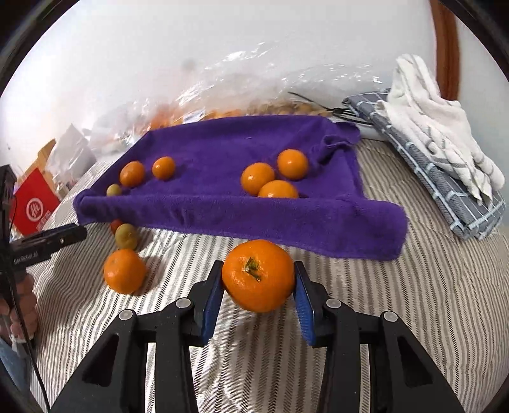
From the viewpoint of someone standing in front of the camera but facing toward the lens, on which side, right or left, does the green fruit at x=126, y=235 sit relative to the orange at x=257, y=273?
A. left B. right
B. right
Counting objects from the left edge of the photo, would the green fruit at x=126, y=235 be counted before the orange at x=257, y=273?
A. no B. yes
B. yes
